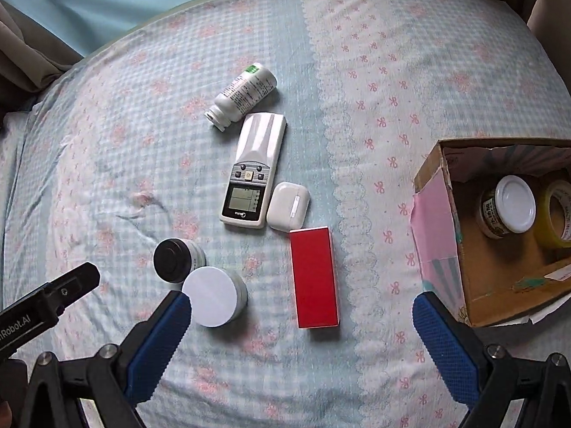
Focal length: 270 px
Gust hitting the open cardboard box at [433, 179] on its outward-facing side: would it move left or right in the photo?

Left

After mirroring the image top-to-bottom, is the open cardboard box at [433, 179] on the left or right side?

Right

